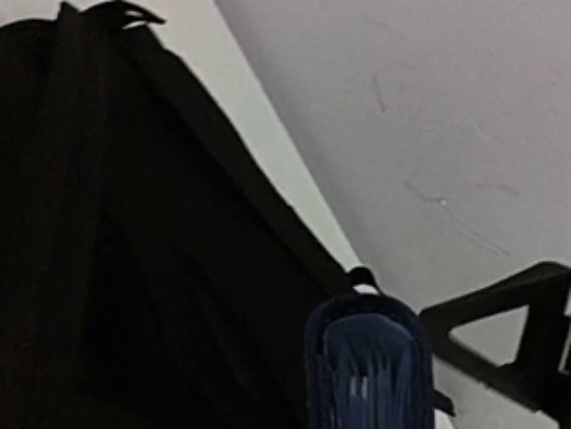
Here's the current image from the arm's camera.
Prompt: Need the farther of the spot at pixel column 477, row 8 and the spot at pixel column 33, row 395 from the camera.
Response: spot at pixel column 477, row 8

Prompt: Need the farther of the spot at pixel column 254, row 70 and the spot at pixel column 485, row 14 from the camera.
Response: spot at pixel column 254, row 70

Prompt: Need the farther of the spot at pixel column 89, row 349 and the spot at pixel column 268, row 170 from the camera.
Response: spot at pixel column 268, row 170

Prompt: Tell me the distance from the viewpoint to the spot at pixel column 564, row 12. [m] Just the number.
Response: 0.618

